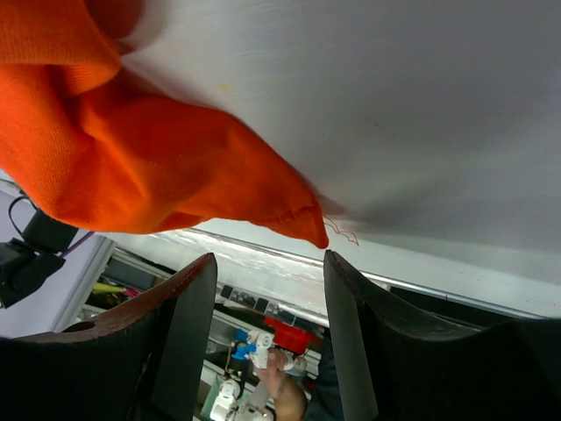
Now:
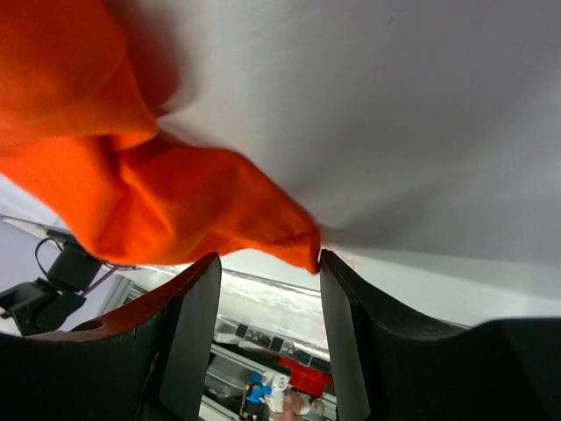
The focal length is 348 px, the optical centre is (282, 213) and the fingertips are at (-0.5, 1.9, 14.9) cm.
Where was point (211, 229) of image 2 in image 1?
[195, 196]
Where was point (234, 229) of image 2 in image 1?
[223, 198]
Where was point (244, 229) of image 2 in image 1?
[236, 199]
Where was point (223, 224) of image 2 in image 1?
[209, 192]
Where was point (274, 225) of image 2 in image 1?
[271, 197]
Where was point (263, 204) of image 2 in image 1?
[259, 173]
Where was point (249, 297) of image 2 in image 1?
[234, 261]
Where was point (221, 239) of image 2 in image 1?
[207, 207]
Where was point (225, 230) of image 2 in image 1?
[212, 198]
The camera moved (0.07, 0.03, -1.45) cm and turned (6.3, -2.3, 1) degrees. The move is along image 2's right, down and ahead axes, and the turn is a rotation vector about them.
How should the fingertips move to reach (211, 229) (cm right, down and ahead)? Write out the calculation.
Match in image 1: (195, 196)
Lens distortion: small
Corrected for the turn = (195, 196) rotated by (-6.3, 2.3, -1) degrees = (210, 236)
Disparity in y = 236 - 229 = 7 px, too small to triangulate
Depth ≈ 13.3 cm
Right of the camera = (x - centre x) * depth / focal length = (211 - 282) * 13.3 / 348 = -2.7 cm
Down from the camera = (y - centre y) * depth / focal length = (229 - 213) * 13.3 / 348 = 0.6 cm
From the fingertips = (right, down, depth) - fingertips = (-2.7, 0.6, 13.3) - (-0.5, 1.9, 14.9) = (-2.2, -1.3, -1.6) cm
Between the fingers? no
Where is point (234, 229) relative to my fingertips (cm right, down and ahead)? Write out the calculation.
Match in image 1: (223, 198)
Lens distortion: small
Corrected for the turn = (223, 198) rotated by (-6.3, 2.3, -1) degrees = (237, 237)
Disparity in y = 237 - 229 = 8 px, too small to triangulate
Depth ≈ 13.8 cm
Right of the camera = (x - centre x) * depth / focal length = (234 - 282) * 13.8 / 348 = -1.9 cm
Down from the camera = (y - centre y) * depth / focal length = (229 - 213) * 13.8 / 348 = 0.6 cm
From the fingertips = (right, down, depth) - fingertips = (-1.9, 0.6, 13.8) - (-0.5, 1.9, 14.9) = (-1.4, -1.3, -1.1) cm
Between the fingers? maybe
